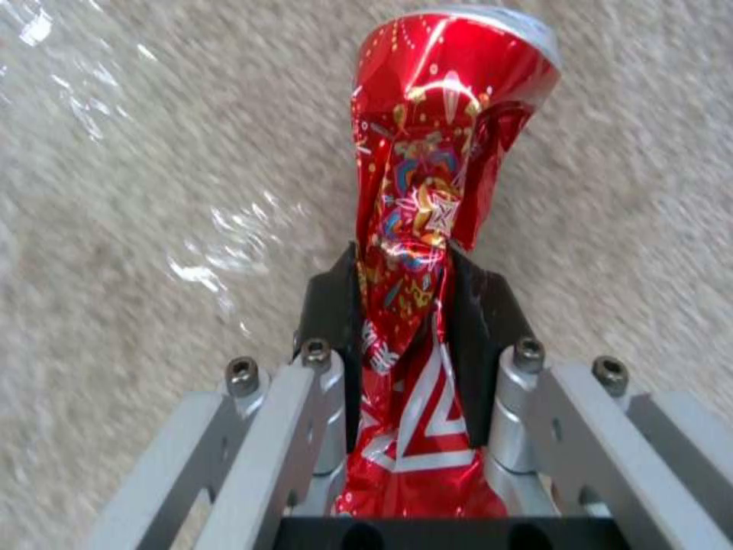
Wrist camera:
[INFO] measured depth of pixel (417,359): 10.8 centimeters
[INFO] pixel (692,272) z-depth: 16.7 centimeters
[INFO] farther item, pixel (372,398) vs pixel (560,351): Pixel (560,351)
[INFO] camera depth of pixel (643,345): 16.5 centimeters
